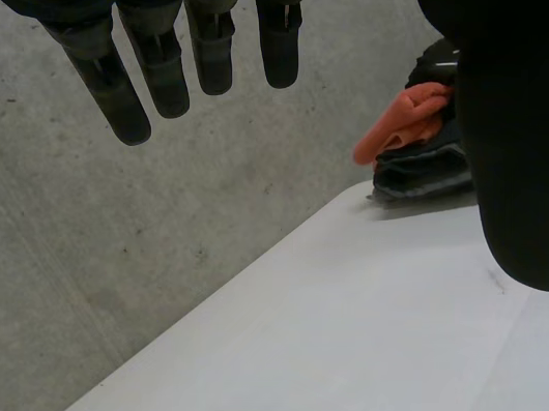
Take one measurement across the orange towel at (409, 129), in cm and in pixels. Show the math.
True size ≈ 6.9 cm
Edge pixels: (386, 110), (423, 141)
Size in the image = √((423 - 386)² + (141 - 110)²) = 48 px
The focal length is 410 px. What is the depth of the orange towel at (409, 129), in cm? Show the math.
Depth = focal length × true size / size in the image = 410 × 6.9 / 48 = 58.9 cm
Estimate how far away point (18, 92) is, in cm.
59.5
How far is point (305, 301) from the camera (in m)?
0.54
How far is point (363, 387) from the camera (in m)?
0.34
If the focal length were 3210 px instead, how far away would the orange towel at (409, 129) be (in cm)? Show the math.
Depth = focal length × true size / size in the image = 3210 × 6.9 / 48 = 461.4 cm
